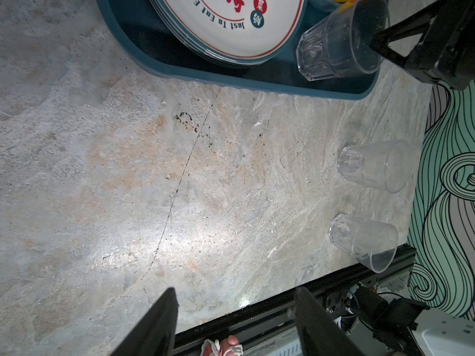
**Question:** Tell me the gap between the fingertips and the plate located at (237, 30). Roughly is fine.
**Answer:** 10 in.

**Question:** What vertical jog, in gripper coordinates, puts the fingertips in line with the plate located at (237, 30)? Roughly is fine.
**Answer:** Up: 5 in.

